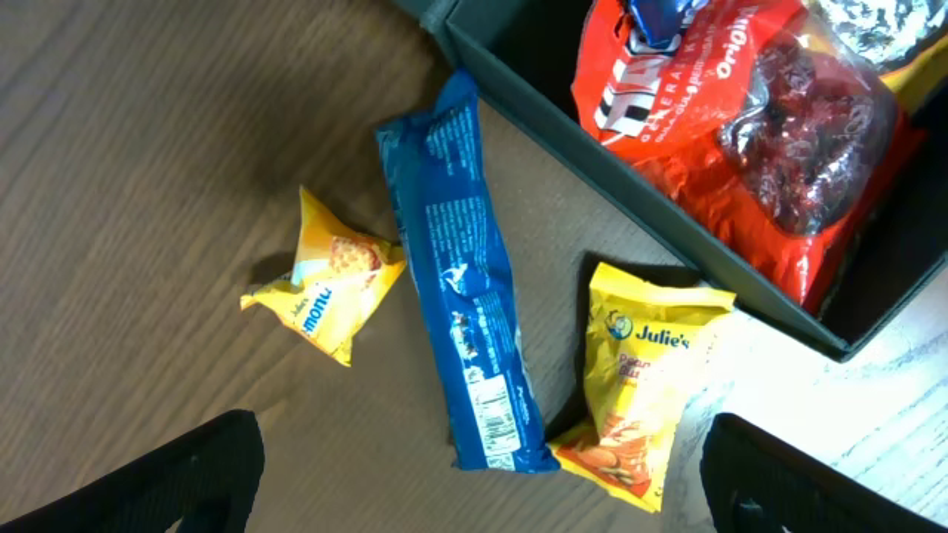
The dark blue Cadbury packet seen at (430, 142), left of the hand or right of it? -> Left
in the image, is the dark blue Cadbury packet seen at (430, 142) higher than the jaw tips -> Yes
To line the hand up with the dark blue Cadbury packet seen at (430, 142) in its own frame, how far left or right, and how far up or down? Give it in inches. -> 0.8 inches to the left, 1.1 inches up
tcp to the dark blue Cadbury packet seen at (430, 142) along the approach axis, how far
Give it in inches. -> 5.6 inches
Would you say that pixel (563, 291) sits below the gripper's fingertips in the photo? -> No
